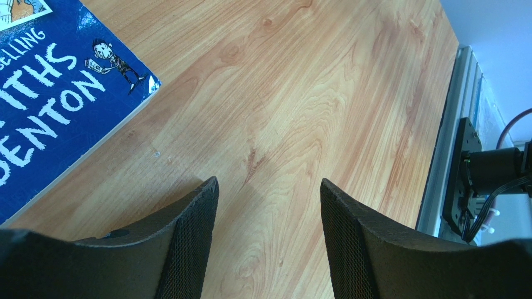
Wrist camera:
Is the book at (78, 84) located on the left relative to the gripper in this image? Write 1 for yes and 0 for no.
1
